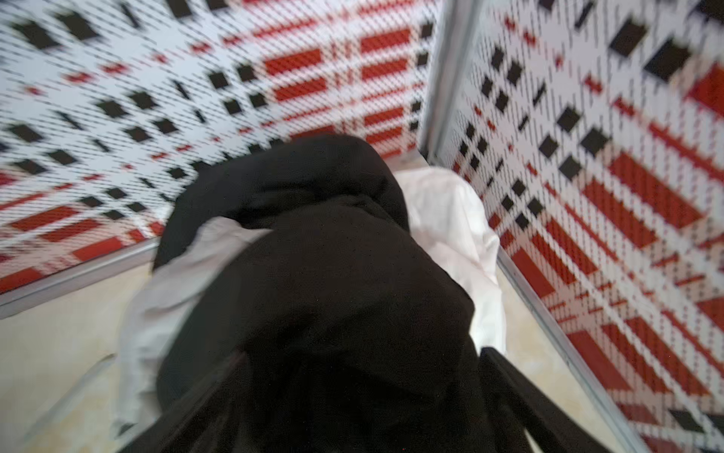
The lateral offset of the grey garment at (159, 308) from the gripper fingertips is 129 mm to the left.
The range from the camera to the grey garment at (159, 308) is 160 mm.
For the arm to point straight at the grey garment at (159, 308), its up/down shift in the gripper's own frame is 31 mm down.
